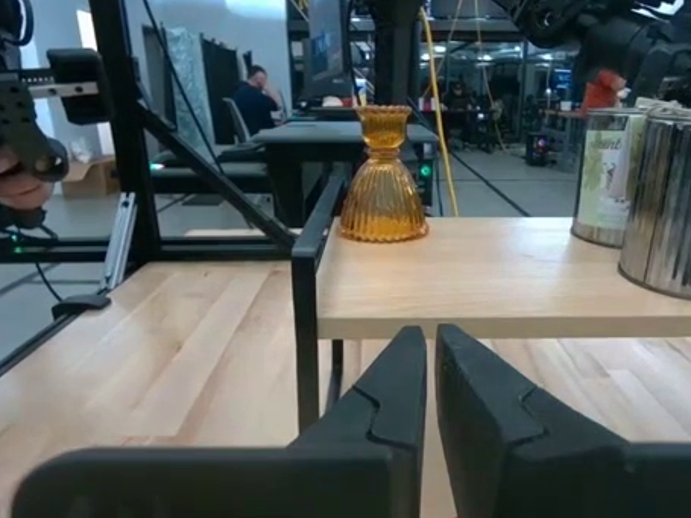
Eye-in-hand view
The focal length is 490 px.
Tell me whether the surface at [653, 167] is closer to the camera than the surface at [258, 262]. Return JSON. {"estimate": true}
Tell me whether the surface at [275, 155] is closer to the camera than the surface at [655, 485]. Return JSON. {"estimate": false}
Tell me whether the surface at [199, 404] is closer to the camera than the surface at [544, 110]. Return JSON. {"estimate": true}
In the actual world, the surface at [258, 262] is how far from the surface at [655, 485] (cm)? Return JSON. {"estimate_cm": 75.3}
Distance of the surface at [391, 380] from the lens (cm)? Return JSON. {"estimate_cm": 7.6}
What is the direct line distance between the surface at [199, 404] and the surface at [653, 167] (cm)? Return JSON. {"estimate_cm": 37.7}
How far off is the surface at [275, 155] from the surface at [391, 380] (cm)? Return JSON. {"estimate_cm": 111.3}
